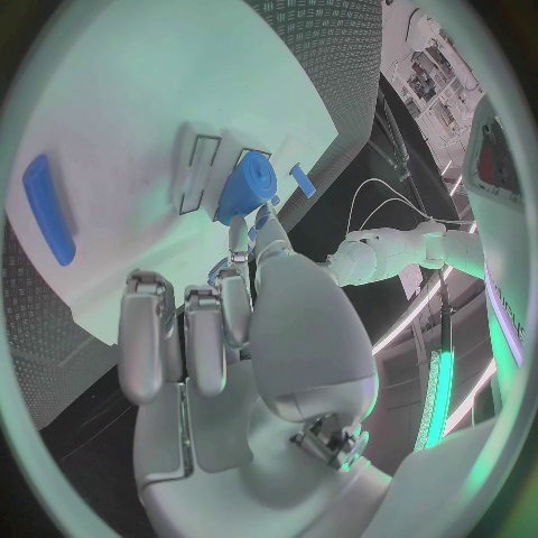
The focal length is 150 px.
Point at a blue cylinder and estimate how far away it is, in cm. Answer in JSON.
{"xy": [252, 182], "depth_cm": 9.9}
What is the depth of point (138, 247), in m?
0.104
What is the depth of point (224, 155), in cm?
9.1
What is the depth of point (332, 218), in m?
0.711
